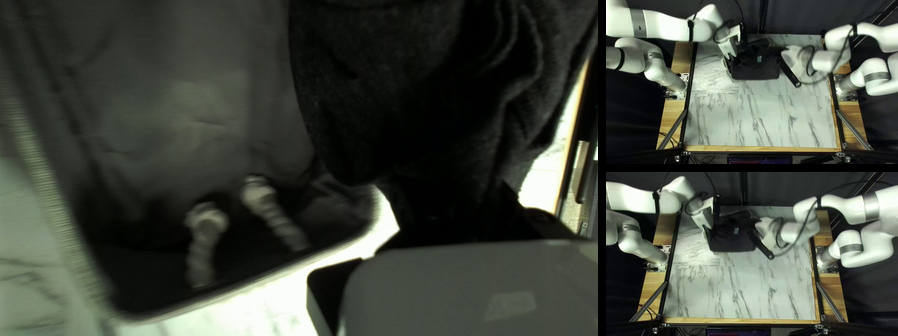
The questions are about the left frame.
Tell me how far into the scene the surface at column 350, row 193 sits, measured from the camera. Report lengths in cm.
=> 26.2 cm.
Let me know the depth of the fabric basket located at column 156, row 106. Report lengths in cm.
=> 28.3 cm.
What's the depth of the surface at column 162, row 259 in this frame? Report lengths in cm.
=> 26.3 cm.
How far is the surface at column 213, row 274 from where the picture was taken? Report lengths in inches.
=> 9.4 in.
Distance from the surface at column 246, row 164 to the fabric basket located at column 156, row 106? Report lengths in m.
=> 0.092 m.
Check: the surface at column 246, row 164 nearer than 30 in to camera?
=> Yes.
